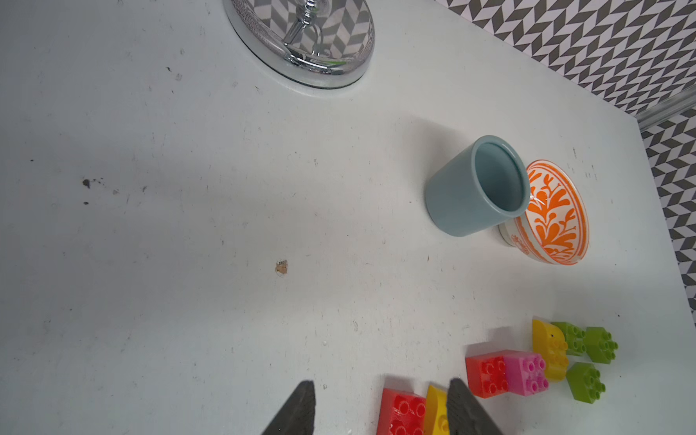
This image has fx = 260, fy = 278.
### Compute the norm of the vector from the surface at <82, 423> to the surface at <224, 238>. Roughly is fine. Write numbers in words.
five inches

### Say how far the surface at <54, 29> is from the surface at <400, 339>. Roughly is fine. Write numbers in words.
thirteen inches

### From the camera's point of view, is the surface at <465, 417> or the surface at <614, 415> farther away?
the surface at <614, 415>

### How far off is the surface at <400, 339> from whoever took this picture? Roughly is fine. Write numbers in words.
nine inches

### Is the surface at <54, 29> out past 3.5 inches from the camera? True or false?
true

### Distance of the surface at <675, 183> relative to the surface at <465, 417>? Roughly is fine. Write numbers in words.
thirty-six inches

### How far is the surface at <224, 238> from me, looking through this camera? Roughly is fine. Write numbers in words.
eight inches

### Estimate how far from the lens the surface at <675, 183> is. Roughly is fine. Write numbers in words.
twenty-two inches

